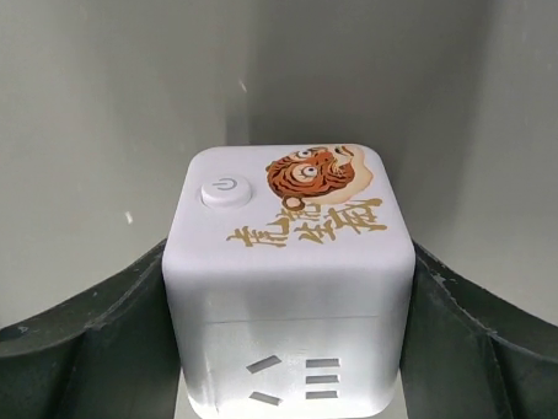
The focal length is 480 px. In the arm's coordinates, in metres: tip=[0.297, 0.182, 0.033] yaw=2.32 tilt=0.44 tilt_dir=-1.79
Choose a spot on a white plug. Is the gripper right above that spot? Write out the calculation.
White plug: at (290, 254)
Spot straight below the gripper: (293, 241)
Error right in the picture ≈ 0.010 m
Error up in the picture ≈ 0.027 m (measured in the arm's xy plane; from this camera angle, the point appears below the landing spot)
Picture right, in the arm's axes = (cos(yaw), sin(yaw)) = (cos(2.32), sin(2.32)) = (-0.681, 0.732)
Picture up, in the arm's axes = (-sin(yaw), cos(yaw)) = (-0.732, -0.681)
Move = error right · picture right + error up · picture up = 0.010 · (-0.681, 0.732) + 0.027 · (-0.732, -0.681) = (-0.027, -0.011) m
Target = tip + move = (0.297, 0.182) + (-0.027, -0.011) = (0.270, 0.171) m
Distance to move = √((-0.027)² + (-0.011)²) = 0.029 m
Lined up (within 0.02 m)? 0.029 ≥ 0.02, so no
